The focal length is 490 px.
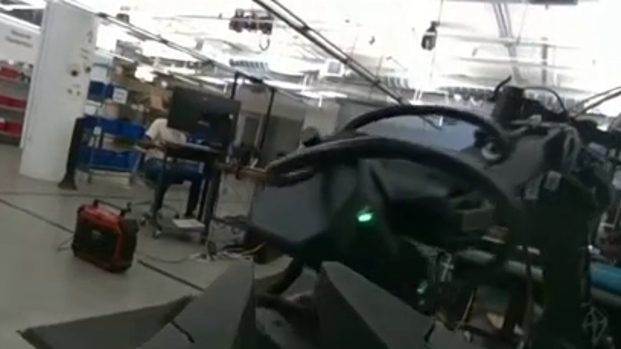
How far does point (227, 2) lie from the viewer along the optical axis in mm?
5089

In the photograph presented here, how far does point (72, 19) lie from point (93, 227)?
7.909ft

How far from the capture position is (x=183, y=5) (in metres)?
5.04

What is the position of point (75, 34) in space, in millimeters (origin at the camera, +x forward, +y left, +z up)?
(4609, 2302, 1377)

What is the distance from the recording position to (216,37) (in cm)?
518.1

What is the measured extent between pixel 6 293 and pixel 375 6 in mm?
4013

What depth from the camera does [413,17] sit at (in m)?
4.90

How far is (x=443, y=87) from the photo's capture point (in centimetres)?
502.6

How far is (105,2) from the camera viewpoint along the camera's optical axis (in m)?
4.90

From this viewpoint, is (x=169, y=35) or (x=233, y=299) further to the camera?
(x=169, y=35)

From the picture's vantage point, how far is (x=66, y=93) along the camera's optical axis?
4.62 m

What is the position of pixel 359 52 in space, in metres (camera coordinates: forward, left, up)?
(5.062, -0.469, 1.206)

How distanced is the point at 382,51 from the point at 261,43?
4.066ft

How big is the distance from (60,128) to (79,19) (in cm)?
108.9

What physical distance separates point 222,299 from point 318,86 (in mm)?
5253

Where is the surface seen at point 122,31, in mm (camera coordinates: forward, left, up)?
(5076, 2001, 1524)

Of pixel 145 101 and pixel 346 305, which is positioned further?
pixel 145 101

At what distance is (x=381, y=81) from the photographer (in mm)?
5136

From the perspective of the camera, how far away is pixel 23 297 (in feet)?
7.62

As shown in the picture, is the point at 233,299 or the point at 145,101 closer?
the point at 233,299

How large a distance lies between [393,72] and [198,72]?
2.03m
